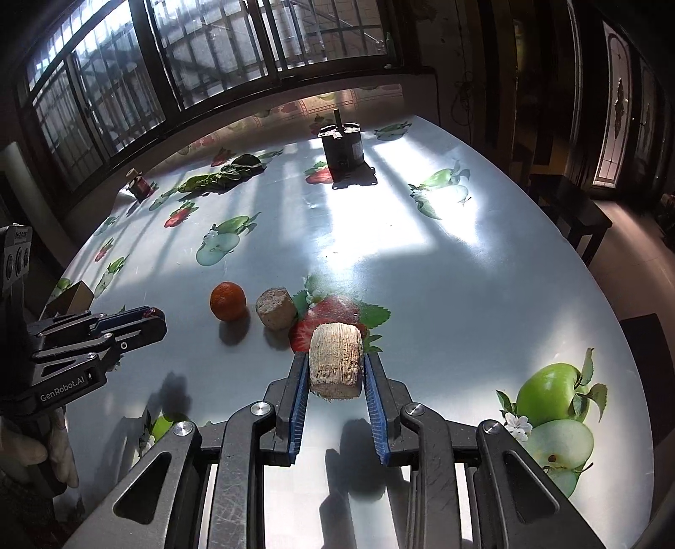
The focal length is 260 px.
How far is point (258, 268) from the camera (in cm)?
23.9
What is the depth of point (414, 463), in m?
0.061
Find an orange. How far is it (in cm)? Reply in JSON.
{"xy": [228, 300], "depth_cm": 19.1}
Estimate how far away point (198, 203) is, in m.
0.387
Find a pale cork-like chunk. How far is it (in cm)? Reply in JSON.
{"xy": [336, 347], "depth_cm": 11.0}
